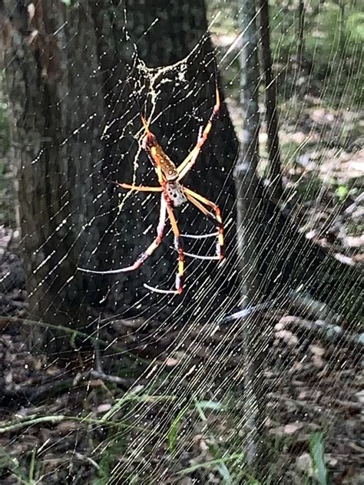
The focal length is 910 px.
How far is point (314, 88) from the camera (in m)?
0.448
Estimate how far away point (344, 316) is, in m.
0.500
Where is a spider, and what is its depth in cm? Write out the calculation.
Pixel: (175, 200)
Edges: (163, 292), (216, 88)
Apparent size = sqrt((216 - 163)**2 + (292 - 88)**2) = 211 px
True size ~ 10.0 cm
Depth = focal length * true size / apparent size = 910 * 10.0 / 211 = 43.1 cm
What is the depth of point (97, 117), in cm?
36.8
